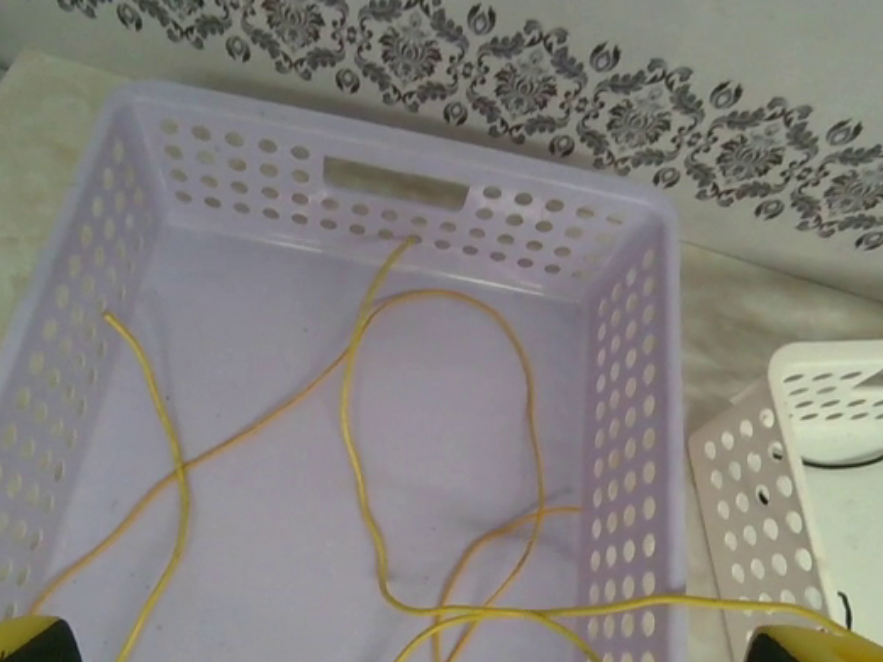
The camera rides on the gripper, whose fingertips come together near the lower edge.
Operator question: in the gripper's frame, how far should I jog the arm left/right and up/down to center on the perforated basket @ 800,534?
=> 15.2 cm to the right and 8.3 cm down.
